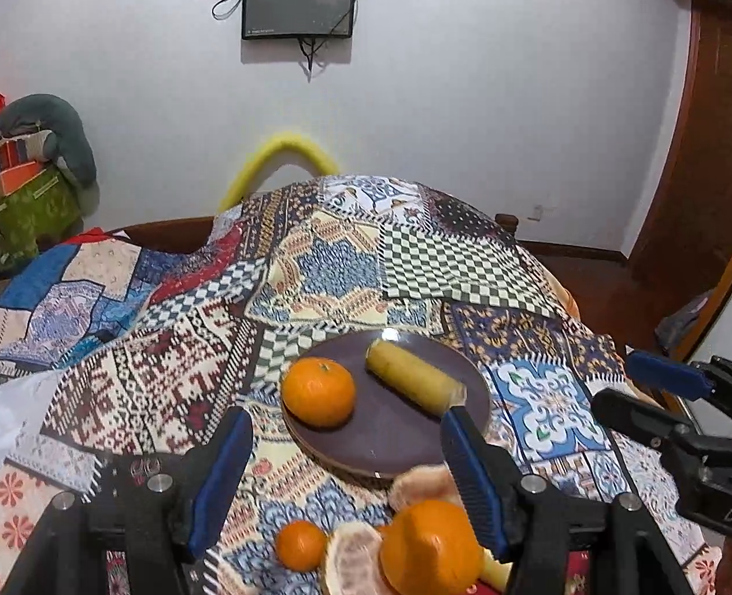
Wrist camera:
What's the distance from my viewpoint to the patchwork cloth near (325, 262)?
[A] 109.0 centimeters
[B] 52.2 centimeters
B
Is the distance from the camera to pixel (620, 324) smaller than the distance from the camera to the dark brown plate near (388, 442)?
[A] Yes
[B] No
B
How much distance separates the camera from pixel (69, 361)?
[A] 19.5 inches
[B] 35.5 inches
A
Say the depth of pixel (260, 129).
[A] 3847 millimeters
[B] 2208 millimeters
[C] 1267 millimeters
C
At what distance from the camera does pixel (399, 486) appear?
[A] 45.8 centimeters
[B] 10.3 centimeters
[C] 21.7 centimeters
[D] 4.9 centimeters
C
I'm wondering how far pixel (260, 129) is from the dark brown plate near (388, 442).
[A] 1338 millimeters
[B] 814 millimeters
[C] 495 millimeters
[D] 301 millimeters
A
